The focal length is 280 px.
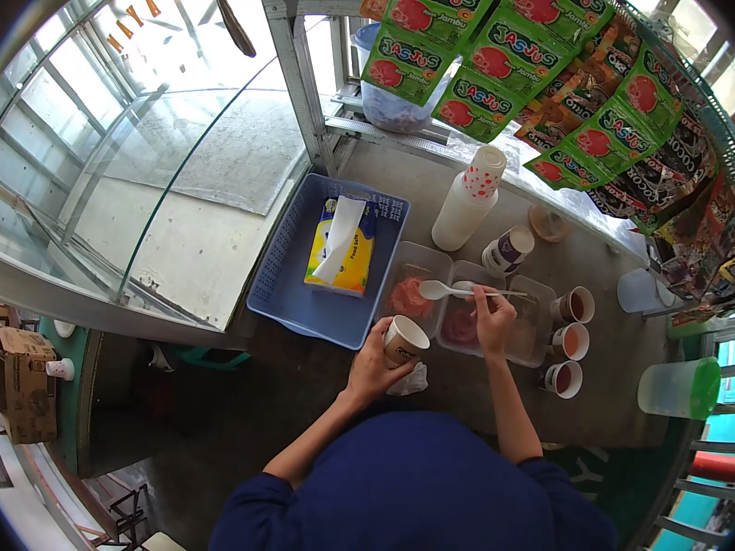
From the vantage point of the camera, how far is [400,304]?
0.54 meters

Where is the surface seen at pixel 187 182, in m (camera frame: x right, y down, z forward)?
(-0.399, -0.208, 0.508)

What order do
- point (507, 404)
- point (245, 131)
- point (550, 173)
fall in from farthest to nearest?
point (245, 131), point (507, 404), point (550, 173)

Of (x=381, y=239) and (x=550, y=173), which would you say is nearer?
(x=550, y=173)

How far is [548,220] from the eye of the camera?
0.55 m

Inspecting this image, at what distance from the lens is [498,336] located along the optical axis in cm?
39.0

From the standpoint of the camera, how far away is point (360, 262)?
0.49 m

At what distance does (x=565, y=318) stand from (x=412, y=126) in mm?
473

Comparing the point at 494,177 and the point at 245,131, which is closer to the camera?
the point at 494,177

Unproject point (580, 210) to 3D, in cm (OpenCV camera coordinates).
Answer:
(38.4, -12.2, 39.5)

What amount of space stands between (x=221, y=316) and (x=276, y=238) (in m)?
0.17

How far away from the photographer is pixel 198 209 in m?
0.50

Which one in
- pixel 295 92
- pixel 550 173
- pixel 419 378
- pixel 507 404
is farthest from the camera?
pixel 419 378

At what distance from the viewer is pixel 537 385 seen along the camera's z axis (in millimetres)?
498

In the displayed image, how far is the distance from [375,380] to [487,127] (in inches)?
14.41

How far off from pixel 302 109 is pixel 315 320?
366 mm

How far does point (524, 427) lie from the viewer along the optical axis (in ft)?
1.13

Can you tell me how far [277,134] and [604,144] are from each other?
58.3 cm

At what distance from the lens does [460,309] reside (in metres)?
0.53

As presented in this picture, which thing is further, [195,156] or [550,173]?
[195,156]

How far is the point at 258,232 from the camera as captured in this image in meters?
0.47

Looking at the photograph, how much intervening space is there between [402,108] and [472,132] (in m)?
0.20

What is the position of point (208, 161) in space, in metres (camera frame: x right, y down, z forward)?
(-0.357, -0.257, 0.526)
